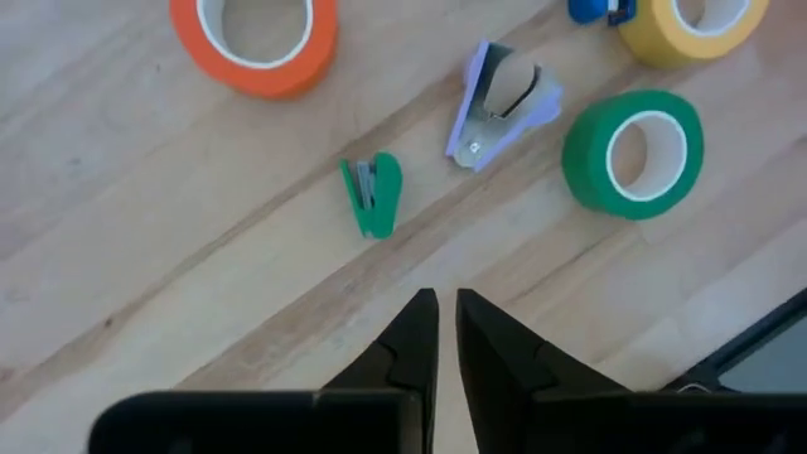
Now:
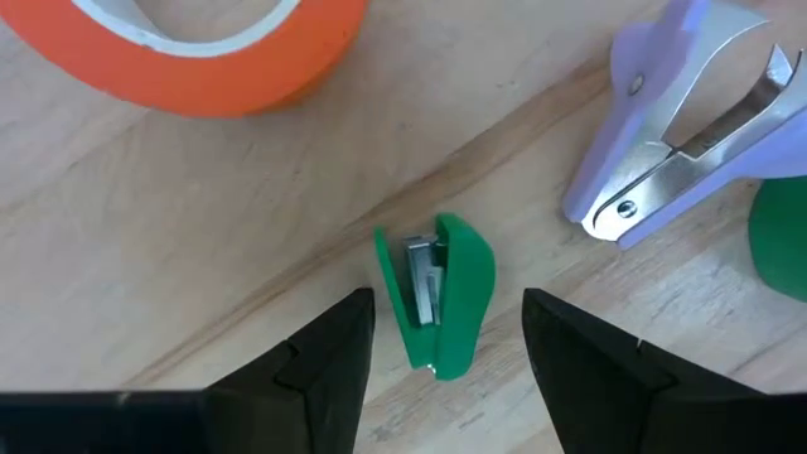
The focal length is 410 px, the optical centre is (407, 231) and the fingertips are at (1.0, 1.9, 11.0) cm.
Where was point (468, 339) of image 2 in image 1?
[389, 211]
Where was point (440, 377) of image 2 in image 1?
[376, 236]
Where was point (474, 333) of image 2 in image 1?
[393, 209]
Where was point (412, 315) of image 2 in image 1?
[360, 203]
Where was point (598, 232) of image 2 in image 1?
[463, 162]
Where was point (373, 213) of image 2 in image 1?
[342, 151]
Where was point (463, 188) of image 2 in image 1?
[390, 141]
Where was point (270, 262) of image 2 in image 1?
[288, 178]
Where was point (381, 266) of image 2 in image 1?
[344, 179]
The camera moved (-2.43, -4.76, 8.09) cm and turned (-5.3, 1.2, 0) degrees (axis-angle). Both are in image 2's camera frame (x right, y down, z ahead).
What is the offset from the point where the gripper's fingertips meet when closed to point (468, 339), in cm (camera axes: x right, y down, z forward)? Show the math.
Same point in image 1: (389, 211)
Lens distortion: small
Corrected for the turn = (389, 211) rotated by (5.3, -1.2, 0) degrees = (380, 173)
Shift in y = 173 − 339 = -166 px
Pixels from centre = 173 − 231 = -58 px
Depth = (focal length × move down − pixels from centre × move ahead) ÷ shift = (410 × (-4.76) − (-58) × 8.09) ÷ (-166) = (-1951.6 − (-469.22)) ÷ (-166) = -1482.38 ÷ (-166) = 8.9 cm
Right of the camera = (x − centre x) × depth ÷ focal length = (468 − 407) × 8.9 ÷ 410 = 1.3 cm
Down from the camera = (y − centre y) × depth ÷ focal length = (339 − 231) × 8.9 ÷ 410 = 2.3 cm
From the fingertips = (right, down, depth) − fingertips = (1.3, 2.3, 8.9) − (1.0, 1.9, 11.0) = (0.3, 0.4, -2.1) cm
Between the fingers? yes
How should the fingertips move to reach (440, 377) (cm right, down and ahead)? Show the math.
Same point in image 1: (376, 236)
Lens distortion: small
Corrected for the turn = (376, 236) rotated by (5.3, -1.2, 0) degrees = (367, 198)
Shift in y = 198 − 377 = -179 px
Pixels from centre = 198 − 231 = -33 px
Depth = (focal length × move down − pixels from centre × move ahead) ÷ shift = (410 × (-4.76) − (-33) × 8.09) ÷ (-179) = (-1951.6 − (-266.97)) ÷ (-179) = -1684.63 ÷ (-179) = 9.4 cm
Right of the camera = (x − centre x) × depth ÷ focal length = (440 − 407) × 9.4 ÷ 410 = 0.8 cm
Down from the camera = (y − centre y) × depth ÷ focal length = (377 − 231) × 9.4 ÷ 410 = 3.3 cm
From the fingertips = (right, down, depth) − fingertips = (0.8, 3.3, 9.4) − (1.0, 1.9, 11.0) = (-0.2, 1.4, -1.6) cm
Between the fingers? yes
